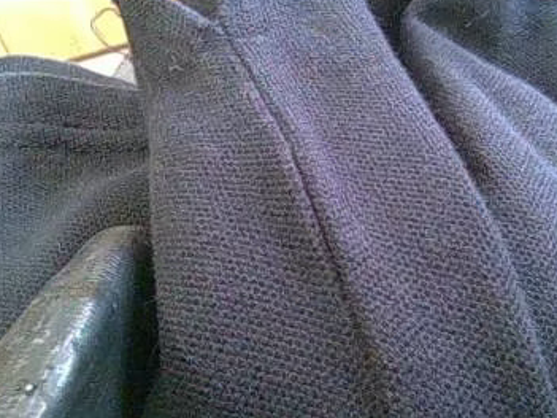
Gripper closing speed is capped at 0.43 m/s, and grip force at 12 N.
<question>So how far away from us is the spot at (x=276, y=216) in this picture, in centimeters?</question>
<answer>7.9 cm</answer>
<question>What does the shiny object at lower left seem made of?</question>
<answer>Hard plastic or painted metal</answer>
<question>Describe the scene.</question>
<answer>Dark, textured fabric fills most of the view in loose folds, with a seam running down the middle. A dark, shiny, rounded object sticks in at the lower left. A small patch of yellow or orange shows at the top left.</answer>
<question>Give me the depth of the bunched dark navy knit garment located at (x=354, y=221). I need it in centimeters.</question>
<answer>7.8 cm</answer>
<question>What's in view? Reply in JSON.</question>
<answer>["dark textured fabric", "dark shiny rounded object", "yellow-orange surface"]</answer>
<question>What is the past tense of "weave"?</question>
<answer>Wove</answer>
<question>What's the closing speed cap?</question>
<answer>0.43 m/s</answer>
